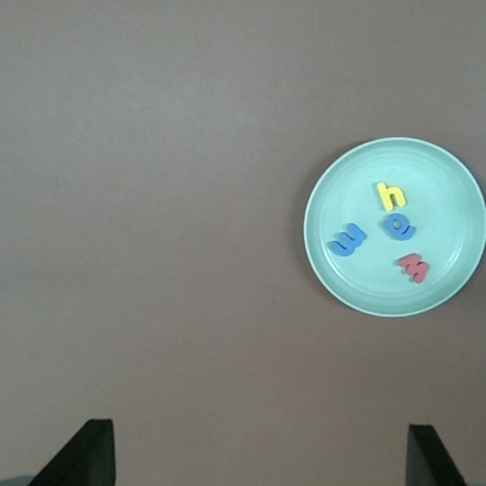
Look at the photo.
For the tool tip to get to the blue plate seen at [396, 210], move it 4.9 inches to the right, 3.3 inches up and 15.9 inches forward.
